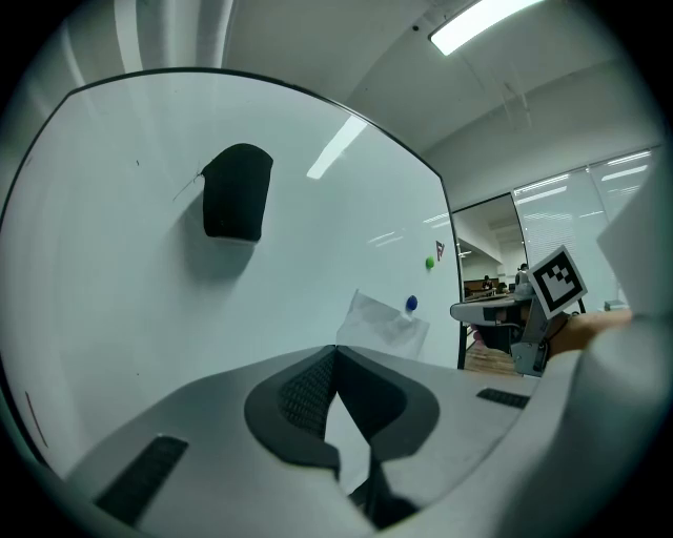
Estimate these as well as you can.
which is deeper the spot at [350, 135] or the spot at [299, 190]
spot at [350, 135]
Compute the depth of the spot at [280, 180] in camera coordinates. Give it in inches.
7.5
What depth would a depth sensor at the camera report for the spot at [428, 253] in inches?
14.3
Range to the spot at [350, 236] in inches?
9.4
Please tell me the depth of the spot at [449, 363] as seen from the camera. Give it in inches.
15.6
